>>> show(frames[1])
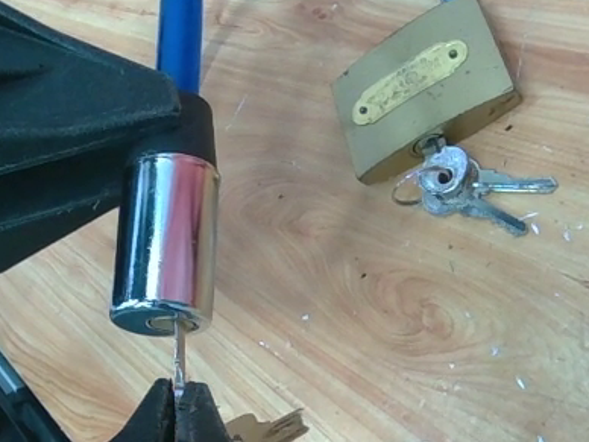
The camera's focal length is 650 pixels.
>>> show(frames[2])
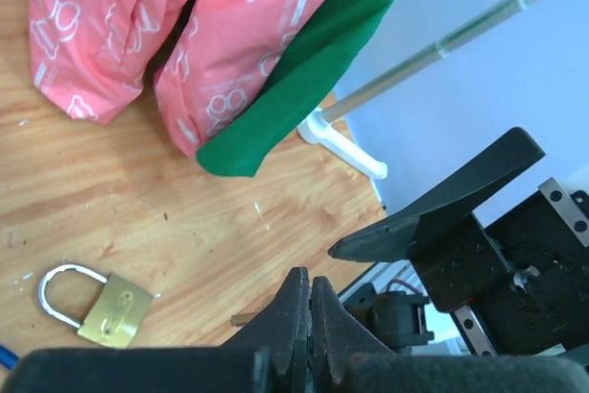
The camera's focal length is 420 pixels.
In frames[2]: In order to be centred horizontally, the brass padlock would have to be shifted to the right.
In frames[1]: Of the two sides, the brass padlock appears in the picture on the right.
